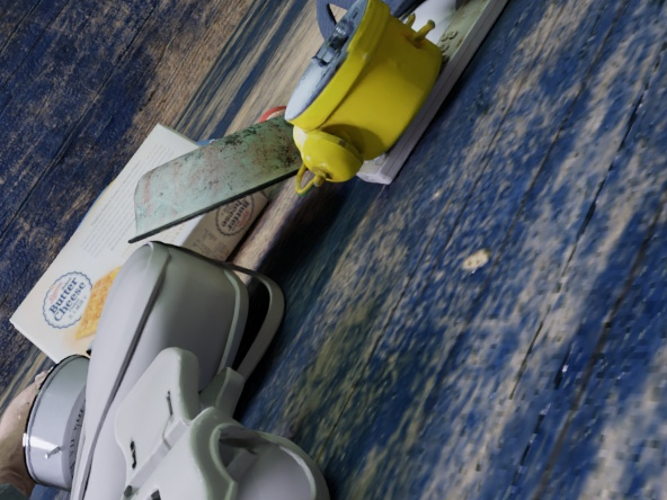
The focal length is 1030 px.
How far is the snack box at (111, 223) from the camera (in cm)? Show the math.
Edge pixels: (199, 145), (38, 348)
True span ≈ 21.1 cm
Apparent span = √((199 − 38)² + (348 − 145)²) = 259 px
Distance = focal length × true span ÷ apparent span = 1030 × 21.1 ÷ 259 = 83.9 cm
